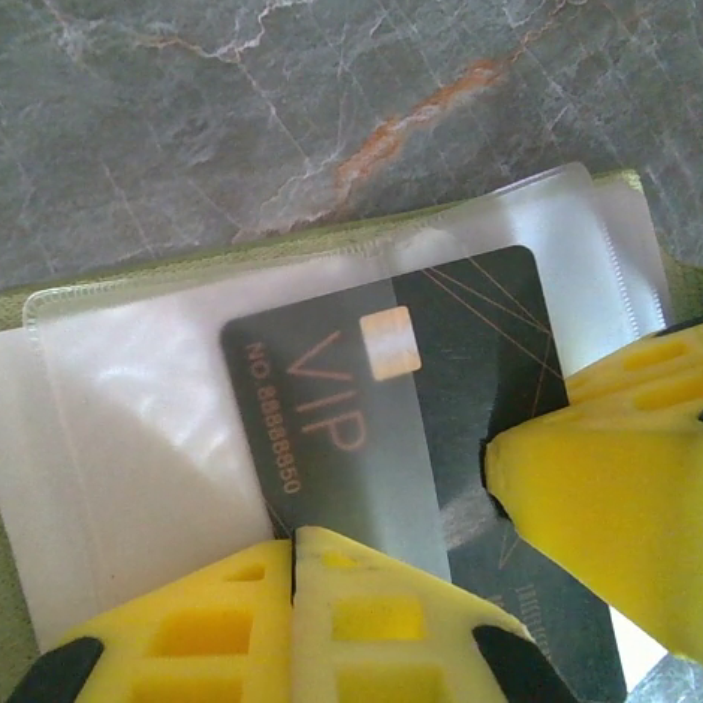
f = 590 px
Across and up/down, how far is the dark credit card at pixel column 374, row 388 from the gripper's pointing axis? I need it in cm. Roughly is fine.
1 cm right; 2 cm up
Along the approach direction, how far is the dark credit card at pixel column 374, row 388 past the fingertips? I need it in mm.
16 mm
